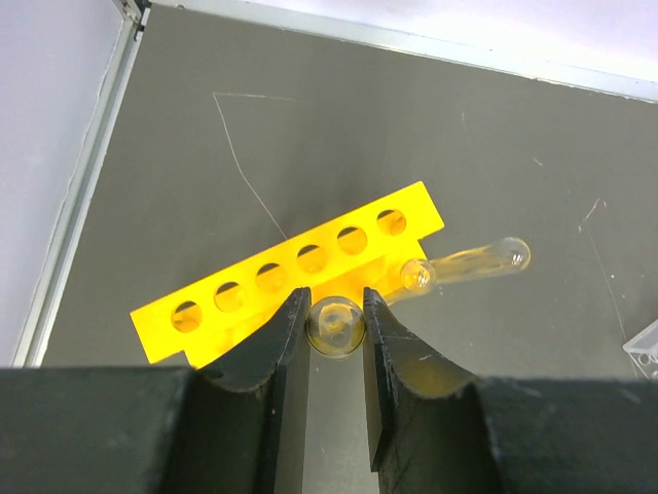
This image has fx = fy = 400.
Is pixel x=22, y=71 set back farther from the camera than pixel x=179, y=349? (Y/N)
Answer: Y.
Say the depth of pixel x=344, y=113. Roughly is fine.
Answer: Roughly 41cm.
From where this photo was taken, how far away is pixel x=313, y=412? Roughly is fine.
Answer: Roughly 35cm.
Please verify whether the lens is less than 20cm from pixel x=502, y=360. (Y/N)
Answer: N.
